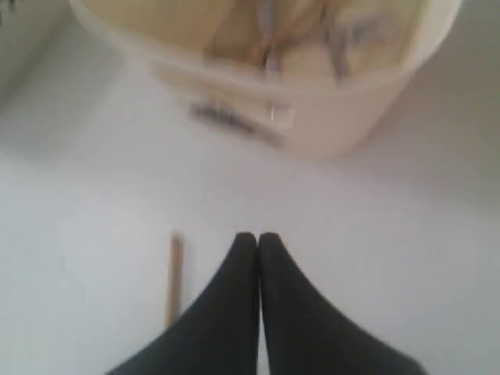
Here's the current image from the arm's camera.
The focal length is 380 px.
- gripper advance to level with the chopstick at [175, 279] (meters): 0.126
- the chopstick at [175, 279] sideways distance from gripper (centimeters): left by 5.0
